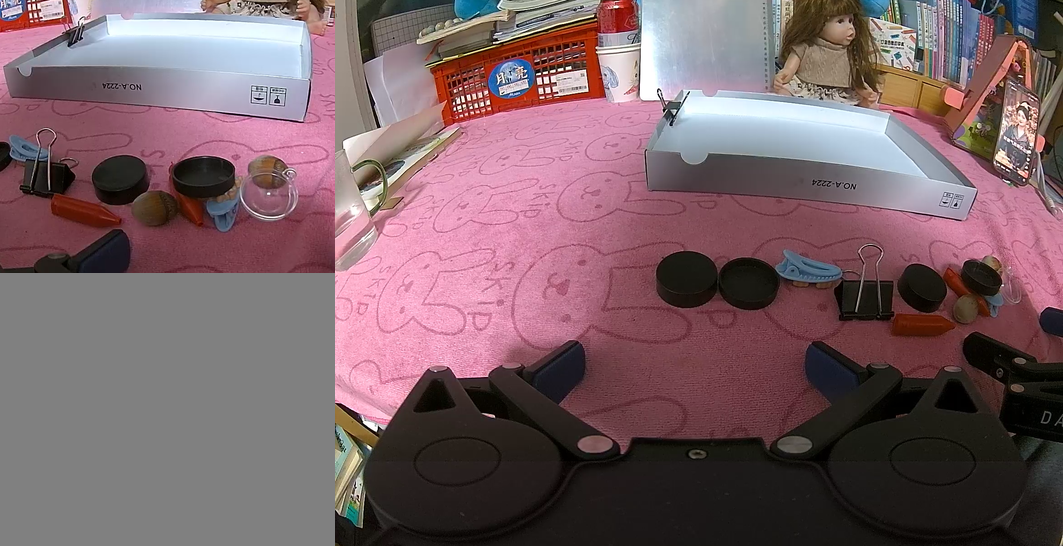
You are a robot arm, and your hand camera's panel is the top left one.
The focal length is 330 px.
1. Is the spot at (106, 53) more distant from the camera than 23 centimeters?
yes
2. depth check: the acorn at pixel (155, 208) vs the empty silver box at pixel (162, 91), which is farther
empty silver box
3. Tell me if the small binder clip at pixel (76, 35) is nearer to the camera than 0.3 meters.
no
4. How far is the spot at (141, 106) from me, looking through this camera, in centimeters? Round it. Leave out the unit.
28
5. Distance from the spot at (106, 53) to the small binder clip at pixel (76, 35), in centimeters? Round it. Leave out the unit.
6
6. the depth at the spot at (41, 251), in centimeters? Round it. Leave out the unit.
16
